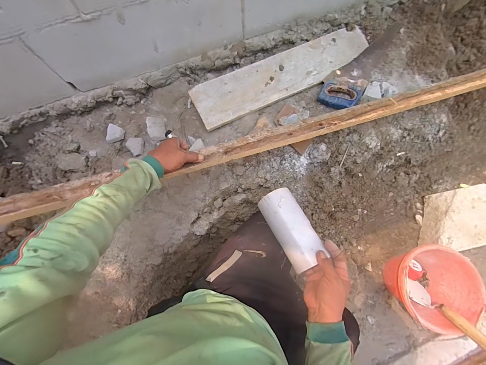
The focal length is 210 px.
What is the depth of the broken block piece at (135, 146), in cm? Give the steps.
Edge pixels: (134, 137), (134, 156)
Actual size ≈ 6.6 cm
Size in the image = 156 − 137 = 19 px
Depth = focal length × actual size ÷ size in the image = 210 × 6.6 ÷ 19 = 72.9 cm
